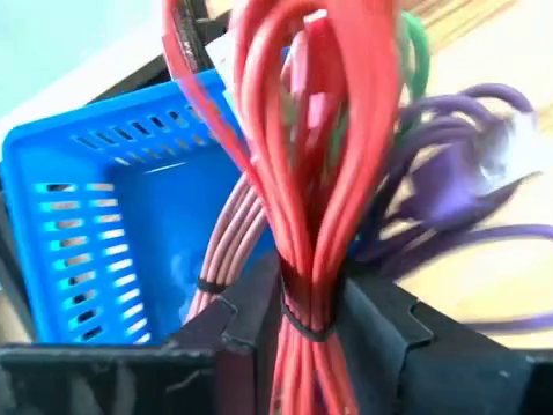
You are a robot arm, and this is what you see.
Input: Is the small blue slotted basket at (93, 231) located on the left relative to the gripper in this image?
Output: yes
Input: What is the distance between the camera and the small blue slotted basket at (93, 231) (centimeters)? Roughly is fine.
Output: approximately 16 cm
